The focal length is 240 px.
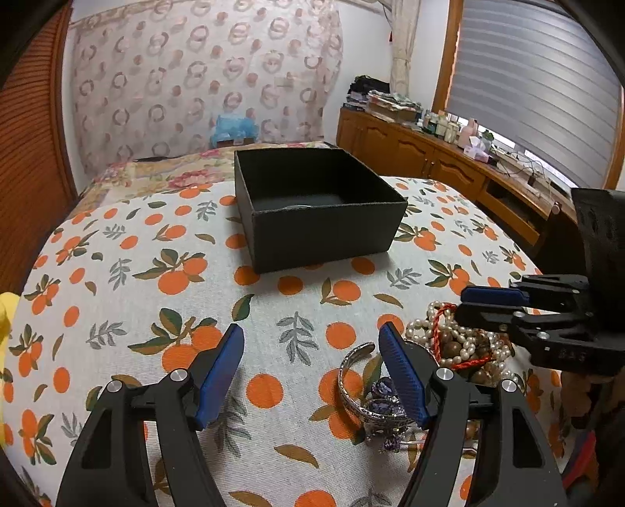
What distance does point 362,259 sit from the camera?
0.210 m

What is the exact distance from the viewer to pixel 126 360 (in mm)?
111

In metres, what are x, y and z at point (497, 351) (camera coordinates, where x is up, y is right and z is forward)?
(-0.067, 0.143, 0.137)

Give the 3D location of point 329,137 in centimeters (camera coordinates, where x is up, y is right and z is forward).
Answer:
(123.1, 16.4, 206.7)

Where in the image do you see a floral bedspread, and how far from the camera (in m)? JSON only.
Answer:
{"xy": [164, 175], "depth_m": 0.937}

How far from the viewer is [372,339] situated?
0.153m

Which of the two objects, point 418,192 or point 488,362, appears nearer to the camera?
point 488,362

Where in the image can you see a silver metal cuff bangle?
(353,374)

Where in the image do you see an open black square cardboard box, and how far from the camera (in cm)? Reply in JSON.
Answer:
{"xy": [324, 238], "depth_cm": 17.8}

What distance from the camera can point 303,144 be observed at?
134.0cm

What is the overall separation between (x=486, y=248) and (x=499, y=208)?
3.329 ft

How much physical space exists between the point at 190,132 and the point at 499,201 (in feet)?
7.064

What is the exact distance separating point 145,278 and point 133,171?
1.179m

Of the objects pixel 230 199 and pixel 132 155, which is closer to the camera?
pixel 230 199

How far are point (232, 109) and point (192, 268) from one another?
1.956m

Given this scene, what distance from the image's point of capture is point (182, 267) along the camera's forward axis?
17.5 centimetres

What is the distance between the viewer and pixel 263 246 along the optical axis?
16.3 cm

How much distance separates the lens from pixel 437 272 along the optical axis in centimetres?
21.3

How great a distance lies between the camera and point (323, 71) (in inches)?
61.15

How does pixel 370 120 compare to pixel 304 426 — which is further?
pixel 370 120
